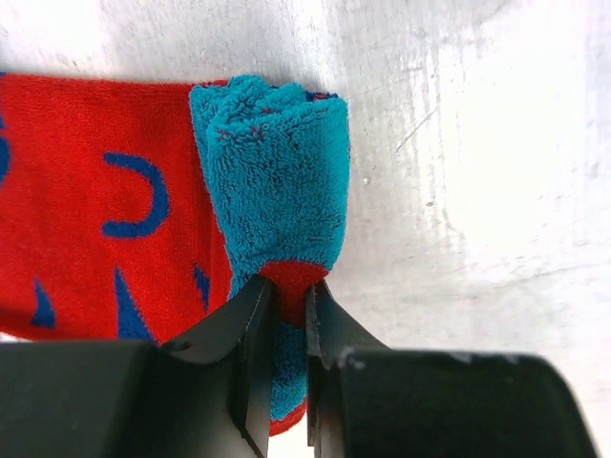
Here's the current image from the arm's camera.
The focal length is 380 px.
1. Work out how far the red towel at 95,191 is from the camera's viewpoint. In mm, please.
155 millimeters
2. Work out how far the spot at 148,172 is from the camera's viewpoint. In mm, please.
149 millimeters
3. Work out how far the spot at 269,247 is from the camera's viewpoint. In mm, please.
124 millimeters
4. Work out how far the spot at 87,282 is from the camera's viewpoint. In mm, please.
170 millimeters
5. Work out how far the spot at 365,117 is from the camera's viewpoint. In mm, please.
141 millimeters
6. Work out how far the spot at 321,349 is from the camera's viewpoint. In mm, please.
73 millimeters
